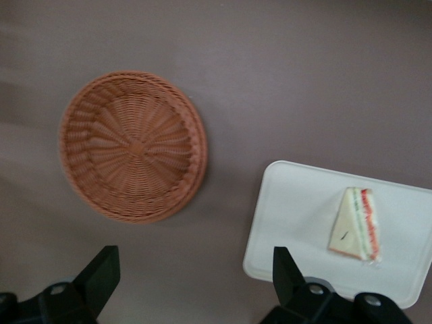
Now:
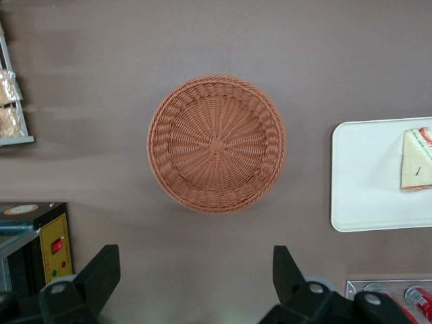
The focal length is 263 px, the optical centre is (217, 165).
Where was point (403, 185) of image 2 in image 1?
[330, 245]
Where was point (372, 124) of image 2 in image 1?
[312, 170]
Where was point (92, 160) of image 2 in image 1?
[10, 129]
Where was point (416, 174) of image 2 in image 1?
[342, 238]
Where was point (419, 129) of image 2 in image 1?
[362, 190]
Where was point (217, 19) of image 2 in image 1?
[169, 14]
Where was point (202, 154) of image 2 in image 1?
[122, 153]
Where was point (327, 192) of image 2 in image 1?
[247, 230]
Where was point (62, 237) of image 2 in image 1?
out of view
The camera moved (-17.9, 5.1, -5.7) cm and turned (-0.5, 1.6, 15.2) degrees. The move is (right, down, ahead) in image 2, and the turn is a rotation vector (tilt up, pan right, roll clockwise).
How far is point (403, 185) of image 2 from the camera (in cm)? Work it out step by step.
Match in image 1: (330, 245)
Lens distortion: small
Corrected for the turn = (330, 245) rotated by (0.5, -1.6, -15.2) degrees = (338, 211)
Disparity in x = 338 − 403 = -65 px
Pixels from centre = 338 − 217 = 121 px
Depth = (focal length × move right − pixels from centre × move ahead) ÷ disparity = (263 × (-17.9) − 121 × (-5.7)) ÷ (-65) = (-4707.7 − (-689.7)) ÷ (-65) = -4018 ÷ (-65) = 61.8 cm
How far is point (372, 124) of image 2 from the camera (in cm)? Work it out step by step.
Match in image 1: (312, 170)
Lens distortion: small
Corrected for the turn = (312, 170) rotated by (0.5, -1.6, -15.2) degrees = (302, 144)
Disparity in x = 302 − 372 = -70 px
Pixels from centre = 302 − 217 = 85 px
Depth = (focal length × move right − pixels from centre × move ahead) ÷ disparity = (263 × (-17.9) − 85 × (-5.7)) ÷ (-70) = (-4707.7 − (-484.5)) ÷ (-70) = -4223.2 ÷ (-70) = 60.3 cm
